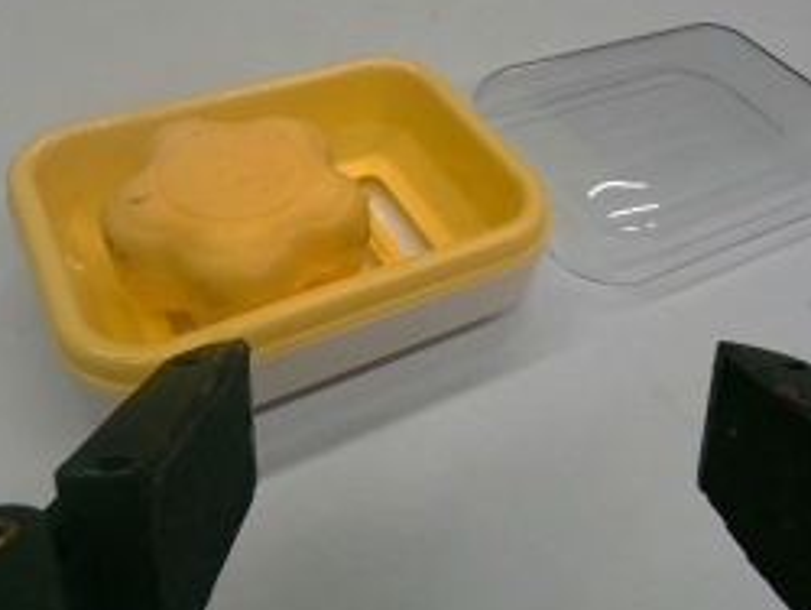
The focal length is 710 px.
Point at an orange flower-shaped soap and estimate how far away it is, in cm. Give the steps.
Position in the image: (228, 209)
Opposite edges: (116, 250), (343, 172)
Apparent size = √((343 − 116)² + (250 − 172)²) = 240 px
Actual size ≈ 5.7 cm
Distance from the camera = focal length × actual size / apparent size = 710 × 5.7 / 240 = 16.9 cm
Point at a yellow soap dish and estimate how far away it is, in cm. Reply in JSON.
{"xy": [455, 160], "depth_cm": 21.5}
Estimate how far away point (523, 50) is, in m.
0.305
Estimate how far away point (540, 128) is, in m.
0.271
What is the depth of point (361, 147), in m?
0.235
